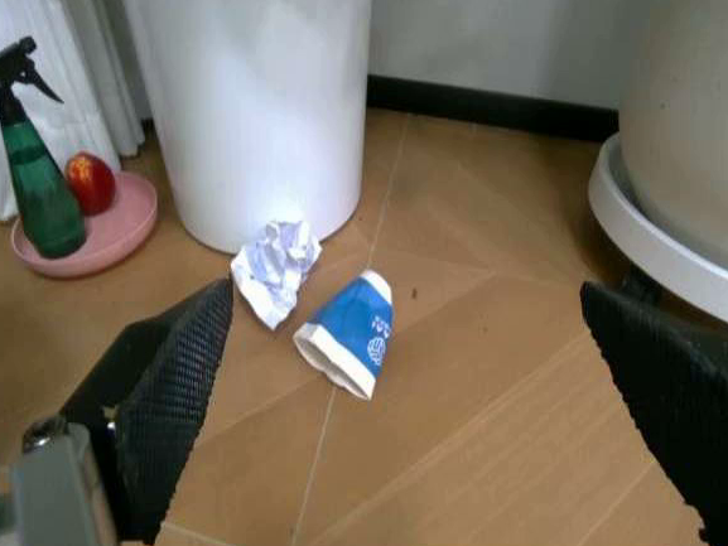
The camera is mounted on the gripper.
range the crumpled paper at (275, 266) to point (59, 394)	29 centimetres
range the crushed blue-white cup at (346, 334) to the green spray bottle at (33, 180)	49 centimetres
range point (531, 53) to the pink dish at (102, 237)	90 centimetres
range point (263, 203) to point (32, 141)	33 centimetres
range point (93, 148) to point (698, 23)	91 centimetres
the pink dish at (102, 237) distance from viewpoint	66 centimetres
